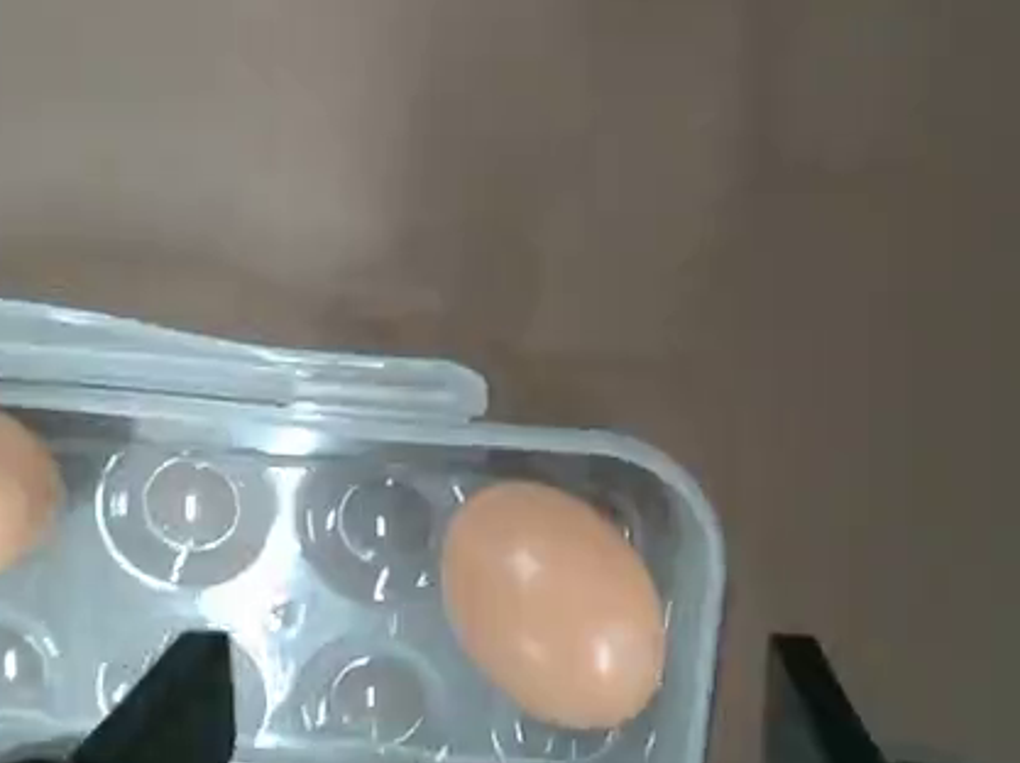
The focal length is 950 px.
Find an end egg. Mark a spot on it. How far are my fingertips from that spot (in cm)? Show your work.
Where the fingertips would meet: pixel (504, 651), depth ≈ 15.6 cm
End egg: pixel (551, 602), depth ≈ 19.3 cm
Forward = object depth - fingertip depth = 19.3 - 15.6 = 3.7 cm
Right of the fingertips ≈ 0.8 cm
Down from the fingertips ≈ 0.2 cm
Total distance = √(forward² + right² + down²) = √(3.7² + 0.8² + 0.2²) = 3.8 cm
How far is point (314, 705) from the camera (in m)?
0.230
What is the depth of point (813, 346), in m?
0.220
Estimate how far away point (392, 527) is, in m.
0.222
